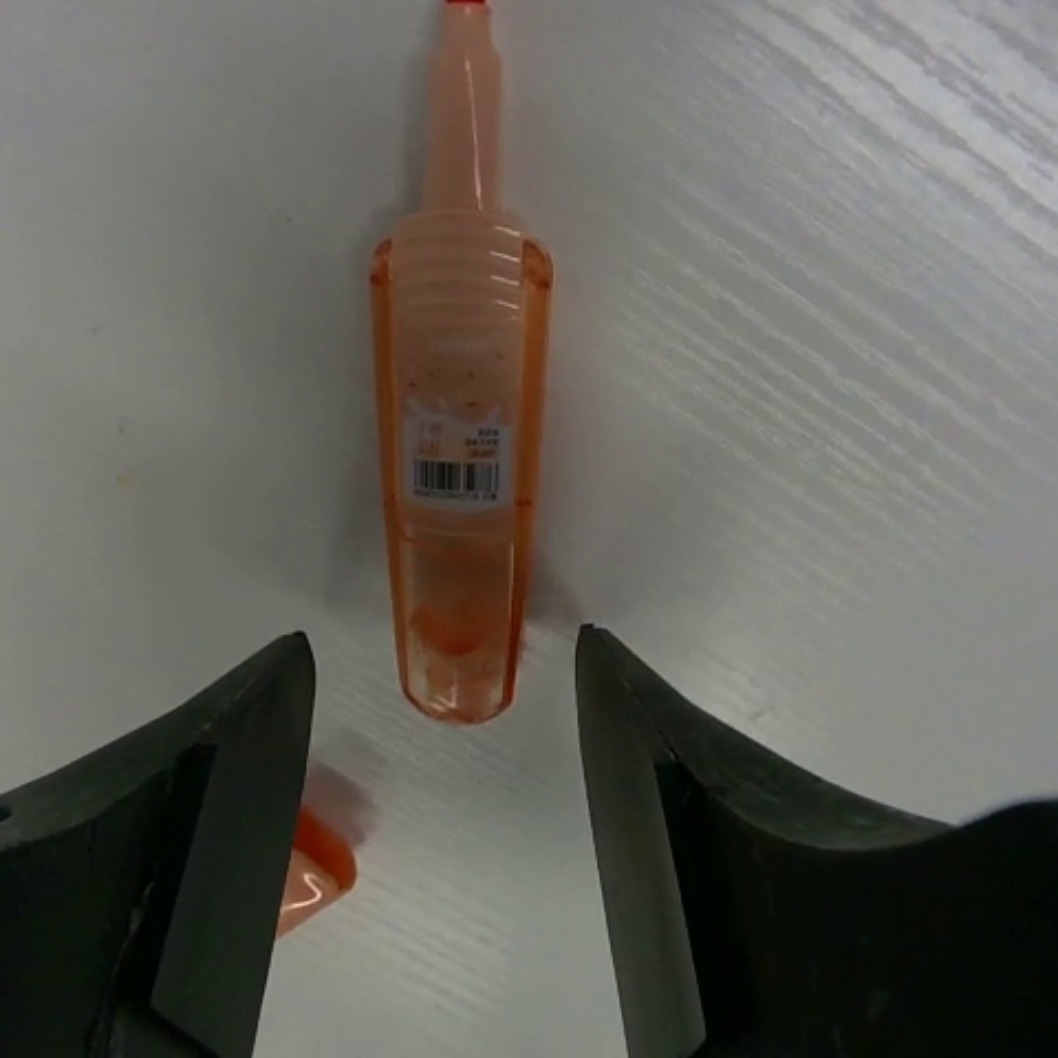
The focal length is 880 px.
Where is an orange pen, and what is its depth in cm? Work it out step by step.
Location: (461, 285)
Edge pixels: (375, 361), (545, 361)
Size in the image = 545 - 375 = 170 px
Physical size ≈ 2.5 cm
Depth = focal length * physical size / size in the image = 880 * 2.5 / 170 = 12.9 cm
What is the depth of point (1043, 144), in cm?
11.3
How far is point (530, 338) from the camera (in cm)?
12.6
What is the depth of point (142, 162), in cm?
13.3
